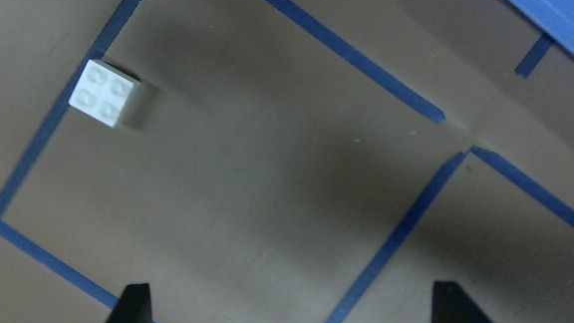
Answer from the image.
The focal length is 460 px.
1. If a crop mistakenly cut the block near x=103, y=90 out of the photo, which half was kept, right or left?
Right.
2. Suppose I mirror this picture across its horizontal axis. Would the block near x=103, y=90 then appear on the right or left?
Left.
